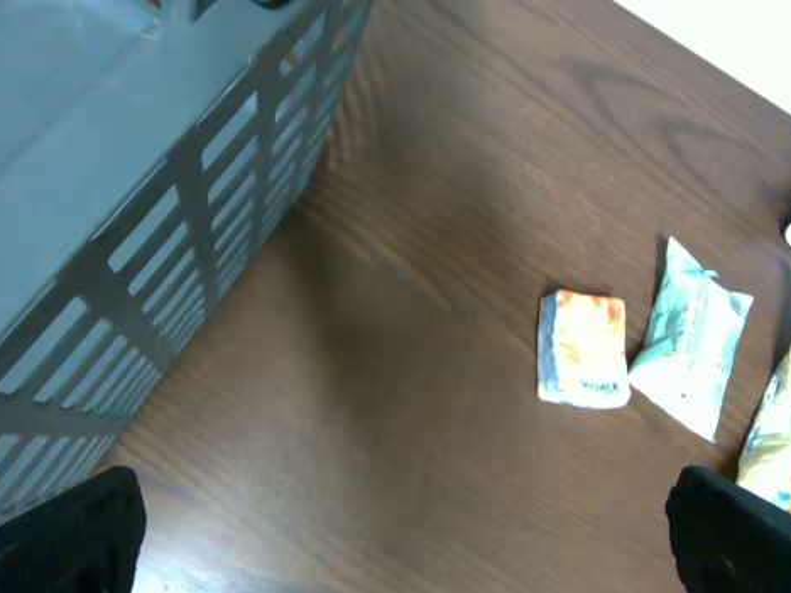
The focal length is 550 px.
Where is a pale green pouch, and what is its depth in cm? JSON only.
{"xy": [680, 370], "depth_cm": 36.3}
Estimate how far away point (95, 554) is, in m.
0.083
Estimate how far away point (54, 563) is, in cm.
7.4
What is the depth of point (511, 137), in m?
0.430
